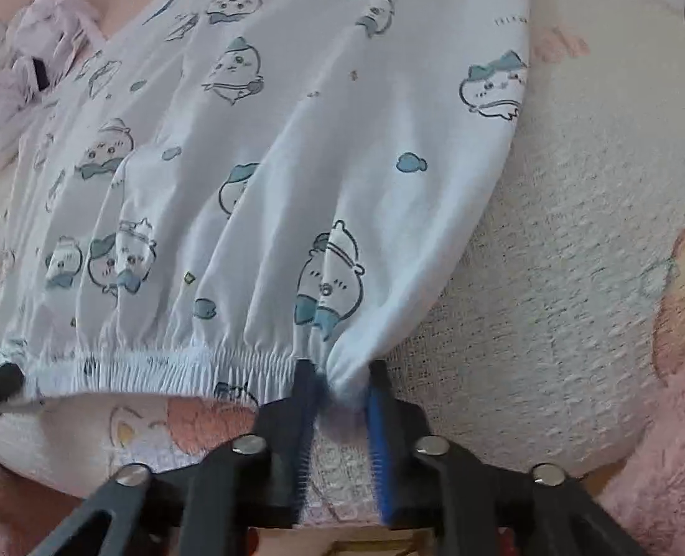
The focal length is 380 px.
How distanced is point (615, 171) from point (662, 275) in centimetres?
5.1

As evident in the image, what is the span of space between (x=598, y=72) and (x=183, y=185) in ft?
0.763

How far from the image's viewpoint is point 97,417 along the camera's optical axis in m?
0.195

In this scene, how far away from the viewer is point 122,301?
0.175 m

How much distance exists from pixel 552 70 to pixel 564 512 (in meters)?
0.196

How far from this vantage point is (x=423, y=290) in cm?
13.7

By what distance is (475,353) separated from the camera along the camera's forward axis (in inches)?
5.55

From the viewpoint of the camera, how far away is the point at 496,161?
147mm

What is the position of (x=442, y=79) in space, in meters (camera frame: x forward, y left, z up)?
(0.166, -0.049, 0.098)

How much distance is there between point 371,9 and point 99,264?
0.219m

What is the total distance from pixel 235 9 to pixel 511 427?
311 millimetres

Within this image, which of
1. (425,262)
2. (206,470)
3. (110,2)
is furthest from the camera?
(110,2)

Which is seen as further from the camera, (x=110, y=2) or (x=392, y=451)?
(x=110, y=2)

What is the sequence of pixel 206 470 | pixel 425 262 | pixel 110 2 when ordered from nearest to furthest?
1. pixel 206 470
2. pixel 425 262
3. pixel 110 2

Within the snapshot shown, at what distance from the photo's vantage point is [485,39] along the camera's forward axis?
16.5 cm

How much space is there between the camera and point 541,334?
0.134 meters

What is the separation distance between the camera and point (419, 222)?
0.477 ft

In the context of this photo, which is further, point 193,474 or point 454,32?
point 454,32

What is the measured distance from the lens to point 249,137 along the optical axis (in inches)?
7.54

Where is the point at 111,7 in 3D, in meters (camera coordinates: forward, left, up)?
(0.331, 0.294, 0.350)

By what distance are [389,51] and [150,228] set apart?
0.156 m

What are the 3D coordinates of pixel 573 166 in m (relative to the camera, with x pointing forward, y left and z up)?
(0.144, -0.103, 0.050)

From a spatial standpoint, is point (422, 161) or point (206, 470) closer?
point (206, 470)
